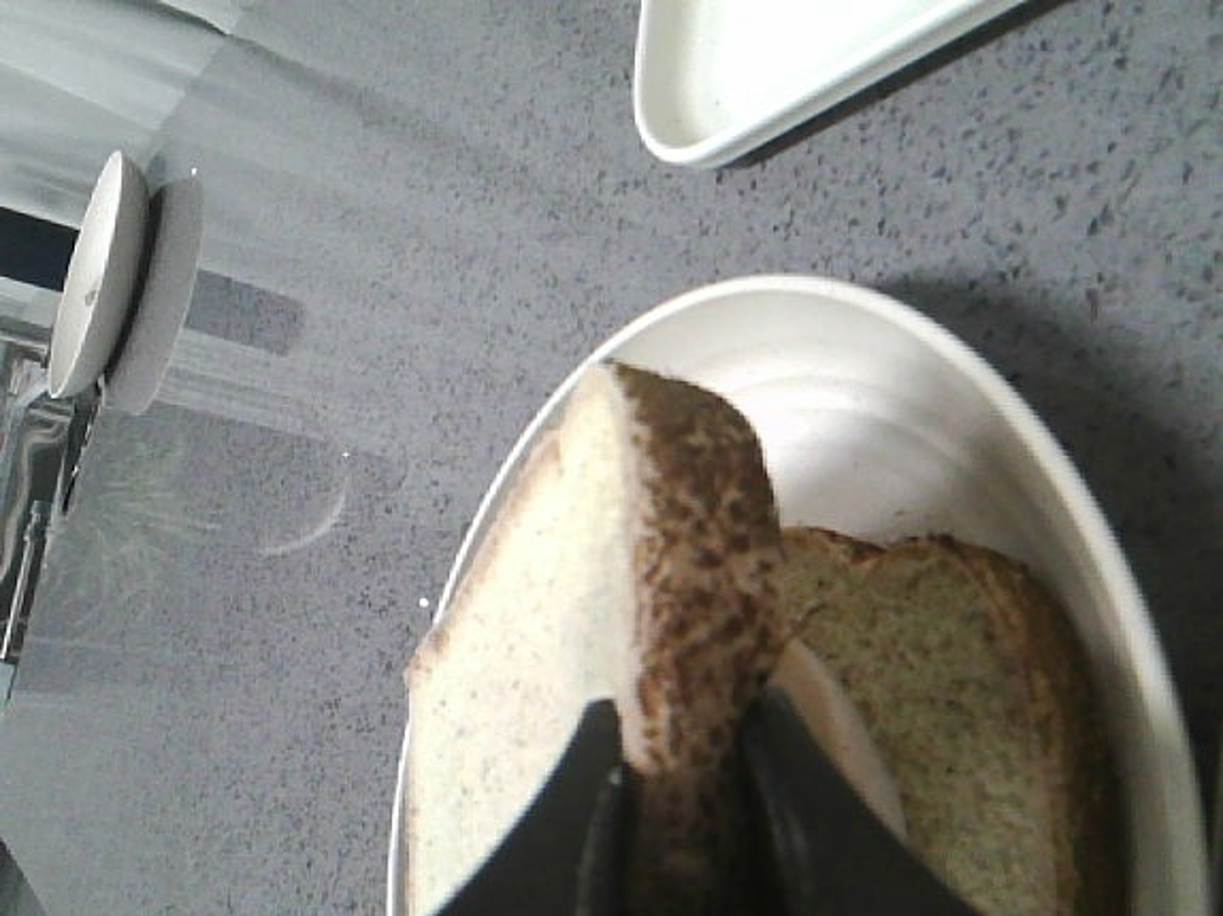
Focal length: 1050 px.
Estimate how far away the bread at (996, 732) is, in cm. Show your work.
Real size ≈ 2.8 cm
Opposite edges: (897, 785), (1089, 683)
Size in pixels = √((1089 - 897)² + (785 - 683)²) = 217 px
Distance = focal length × real size / size in pixels = 1050 × 2.8 / 217 = 13.5 cm
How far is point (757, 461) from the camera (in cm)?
11.0
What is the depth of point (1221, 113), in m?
0.15
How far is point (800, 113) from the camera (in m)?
0.21
